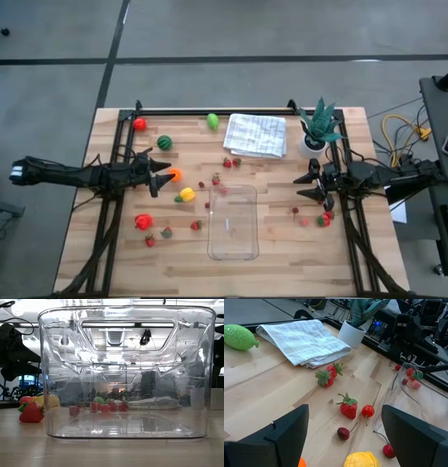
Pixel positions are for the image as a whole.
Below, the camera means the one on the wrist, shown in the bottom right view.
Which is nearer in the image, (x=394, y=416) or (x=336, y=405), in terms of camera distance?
(x=394, y=416)

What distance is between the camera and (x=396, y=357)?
70.0 centimetres

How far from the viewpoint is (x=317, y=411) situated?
0.900ft

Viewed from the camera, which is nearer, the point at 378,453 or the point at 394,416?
the point at 394,416

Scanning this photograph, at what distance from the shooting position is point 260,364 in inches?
12.26

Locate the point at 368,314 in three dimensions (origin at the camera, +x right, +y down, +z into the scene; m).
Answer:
(0.121, -0.255, 0.569)

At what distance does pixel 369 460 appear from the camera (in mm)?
212

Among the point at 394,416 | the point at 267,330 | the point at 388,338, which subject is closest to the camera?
the point at 394,416

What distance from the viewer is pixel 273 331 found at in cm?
39.1

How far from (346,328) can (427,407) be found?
0.40 meters

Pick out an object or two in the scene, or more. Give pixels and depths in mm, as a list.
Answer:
- yellow fruit (362, 459): 209 mm
- cloth (303, 342): 445 mm

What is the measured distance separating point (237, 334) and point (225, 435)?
205 millimetres

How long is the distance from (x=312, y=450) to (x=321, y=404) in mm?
95

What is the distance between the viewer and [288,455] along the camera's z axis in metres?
0.07

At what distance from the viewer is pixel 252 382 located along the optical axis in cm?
26.7

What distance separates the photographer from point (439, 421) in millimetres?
416

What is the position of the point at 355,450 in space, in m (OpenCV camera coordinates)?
(0.031, 0.109, 0.243)
